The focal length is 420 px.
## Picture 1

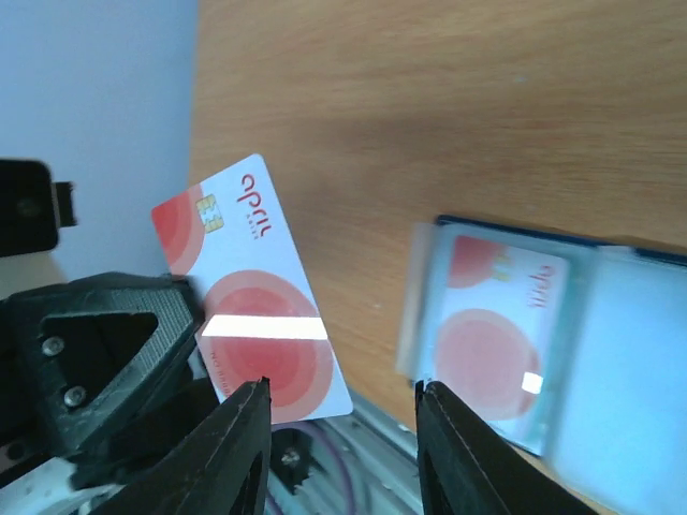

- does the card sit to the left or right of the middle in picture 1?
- Left.
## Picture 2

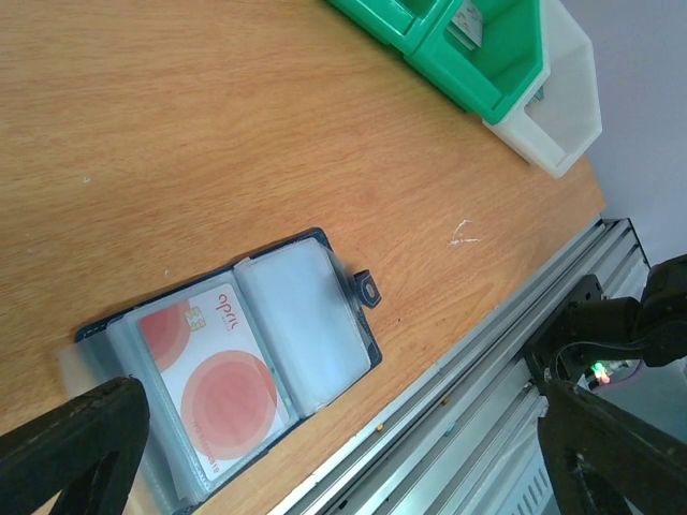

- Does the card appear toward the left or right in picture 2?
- Left.
